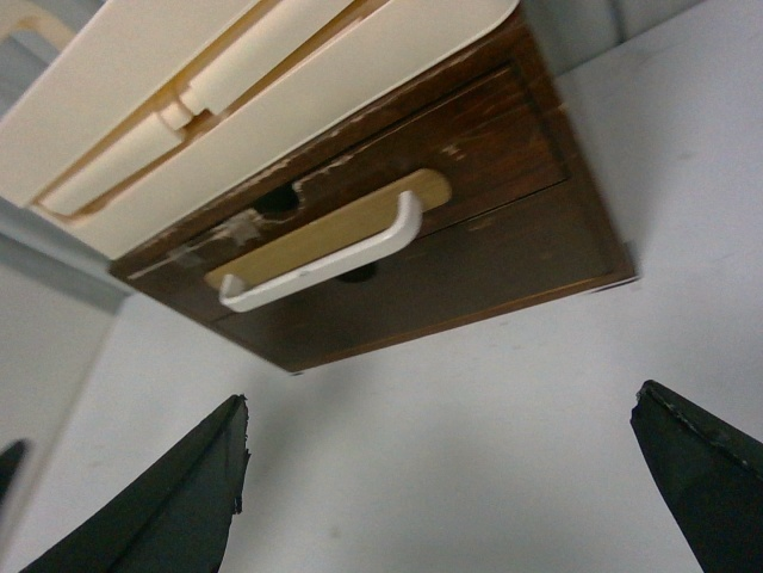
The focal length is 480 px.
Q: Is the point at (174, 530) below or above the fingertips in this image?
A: Below.
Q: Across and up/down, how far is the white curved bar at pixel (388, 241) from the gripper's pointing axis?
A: 0.5 centimetres to the left / 4.2 centimetres down.
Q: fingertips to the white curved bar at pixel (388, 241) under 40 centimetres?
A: Yes.
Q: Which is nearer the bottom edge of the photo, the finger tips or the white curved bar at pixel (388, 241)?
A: The finger tips.
